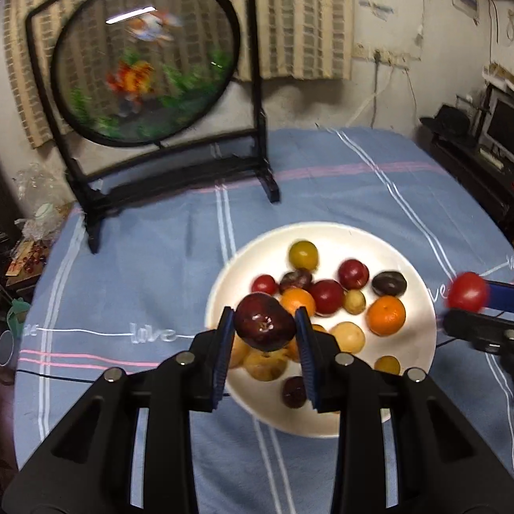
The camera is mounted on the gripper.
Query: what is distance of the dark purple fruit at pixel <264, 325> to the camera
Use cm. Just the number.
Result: 10.4
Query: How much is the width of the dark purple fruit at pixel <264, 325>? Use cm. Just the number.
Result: 3.0
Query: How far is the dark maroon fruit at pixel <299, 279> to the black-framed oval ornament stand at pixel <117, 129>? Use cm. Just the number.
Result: 35.0
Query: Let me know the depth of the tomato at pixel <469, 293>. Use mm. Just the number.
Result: 96
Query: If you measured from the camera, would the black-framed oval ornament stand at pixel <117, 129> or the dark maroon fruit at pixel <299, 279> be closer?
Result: dark maroon fruit
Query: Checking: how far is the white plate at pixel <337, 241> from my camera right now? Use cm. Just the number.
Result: 31.3
